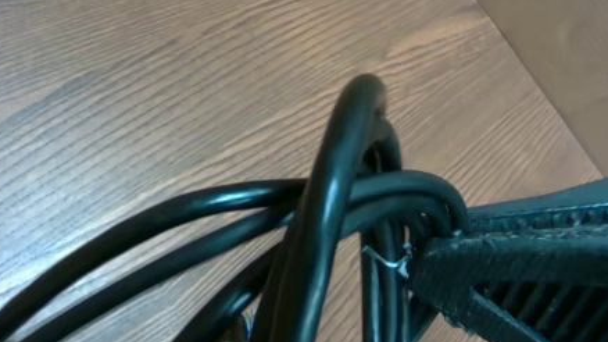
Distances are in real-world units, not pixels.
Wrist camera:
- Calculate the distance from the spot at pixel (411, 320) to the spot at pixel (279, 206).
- Close to 5.8 cm.
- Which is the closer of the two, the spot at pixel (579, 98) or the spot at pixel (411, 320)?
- The spot at pixel (411, 320) is closer.
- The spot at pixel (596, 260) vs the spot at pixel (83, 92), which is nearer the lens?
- The spot at pixel (596, 260) is the nearer one.
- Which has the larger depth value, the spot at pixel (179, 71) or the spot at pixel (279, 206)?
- The farther one is the spot at pixel (179, 71).
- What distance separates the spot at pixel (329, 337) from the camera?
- About 42.1 cm.
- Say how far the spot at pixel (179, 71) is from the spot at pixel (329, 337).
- I'd say 29.3 cm.
